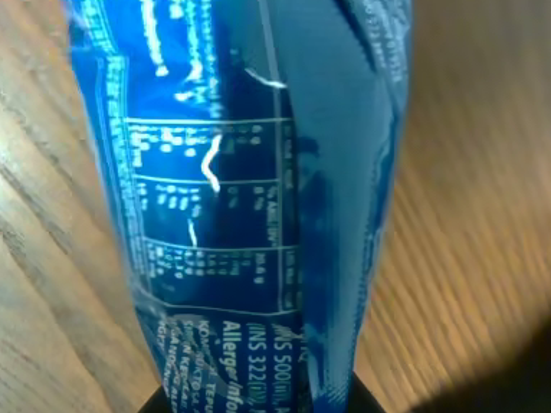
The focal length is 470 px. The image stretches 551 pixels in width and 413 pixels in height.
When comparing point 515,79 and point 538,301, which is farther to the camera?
point 538,301

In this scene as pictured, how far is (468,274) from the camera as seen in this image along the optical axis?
0.194m

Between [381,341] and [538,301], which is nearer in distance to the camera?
[381,341]

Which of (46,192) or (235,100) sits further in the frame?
(46,192)

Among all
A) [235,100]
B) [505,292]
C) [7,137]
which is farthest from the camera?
[505,292]

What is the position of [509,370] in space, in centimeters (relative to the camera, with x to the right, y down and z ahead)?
(11.0, 7.7, 22.0)

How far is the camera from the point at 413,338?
7.71 inches

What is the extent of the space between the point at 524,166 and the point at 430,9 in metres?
0.074

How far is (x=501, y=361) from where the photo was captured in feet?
0.711

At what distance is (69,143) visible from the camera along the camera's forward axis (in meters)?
0.133

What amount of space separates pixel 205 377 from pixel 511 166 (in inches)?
6.47

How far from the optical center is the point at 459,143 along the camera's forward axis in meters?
0.173

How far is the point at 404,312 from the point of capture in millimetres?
190

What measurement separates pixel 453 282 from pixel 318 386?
148mm

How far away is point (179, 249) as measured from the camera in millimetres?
55

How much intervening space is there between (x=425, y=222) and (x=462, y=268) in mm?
30

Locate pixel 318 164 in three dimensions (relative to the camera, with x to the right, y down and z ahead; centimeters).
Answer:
(0.5, -0.5, 5.4)

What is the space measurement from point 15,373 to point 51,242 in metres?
0.049

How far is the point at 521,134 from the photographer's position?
0.181m

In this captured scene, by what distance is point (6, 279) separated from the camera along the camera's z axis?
0.139 m

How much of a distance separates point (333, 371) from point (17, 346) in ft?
0.417

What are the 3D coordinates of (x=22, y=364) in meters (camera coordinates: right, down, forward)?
(-0.084, 0.052, 0.149)

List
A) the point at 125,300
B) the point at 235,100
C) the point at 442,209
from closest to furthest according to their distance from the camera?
the point at 235,100
the point at 125,300
the point at 442,209
